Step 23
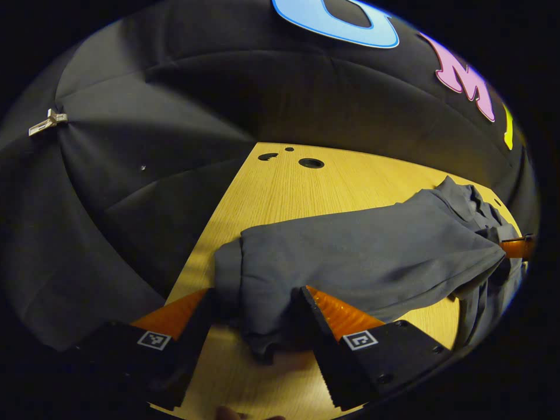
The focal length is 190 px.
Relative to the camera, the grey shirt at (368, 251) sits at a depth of 0.182 m.
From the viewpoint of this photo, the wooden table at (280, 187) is 0.297 m away.
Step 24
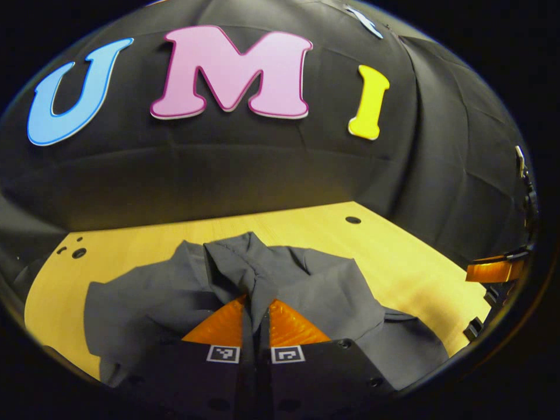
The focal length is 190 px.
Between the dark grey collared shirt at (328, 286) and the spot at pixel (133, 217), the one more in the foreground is the dark grey collared shirt at (328, 286).
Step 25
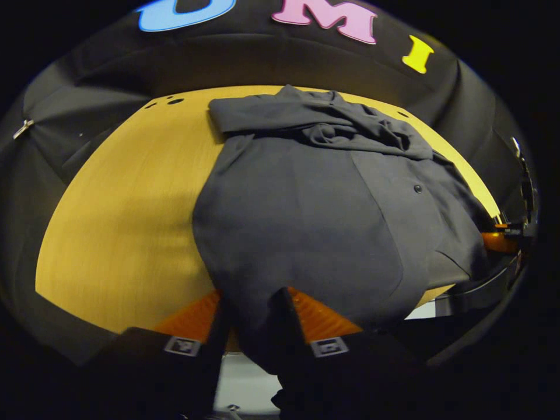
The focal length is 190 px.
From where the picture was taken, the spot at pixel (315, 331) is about 0.076 m away.
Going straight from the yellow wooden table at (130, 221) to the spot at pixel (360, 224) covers 0.252 m.
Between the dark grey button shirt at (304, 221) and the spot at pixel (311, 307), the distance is 0.094 m.
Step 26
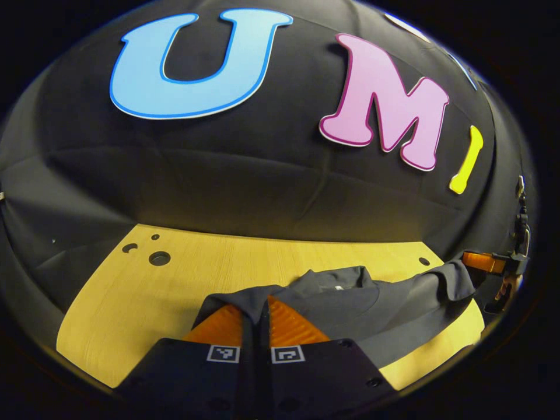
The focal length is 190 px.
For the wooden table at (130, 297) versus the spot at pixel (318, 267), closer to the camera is the wooden table at (130, 297).
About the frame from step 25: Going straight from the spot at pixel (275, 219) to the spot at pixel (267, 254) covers 0.040 m.
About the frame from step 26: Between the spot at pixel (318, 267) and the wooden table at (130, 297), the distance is 0.437 m.
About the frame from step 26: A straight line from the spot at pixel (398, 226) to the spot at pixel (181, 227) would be 0.664 m long.
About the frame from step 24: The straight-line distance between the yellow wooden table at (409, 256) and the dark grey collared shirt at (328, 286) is 0.295 m.
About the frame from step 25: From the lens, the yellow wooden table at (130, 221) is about 0.159 m away.
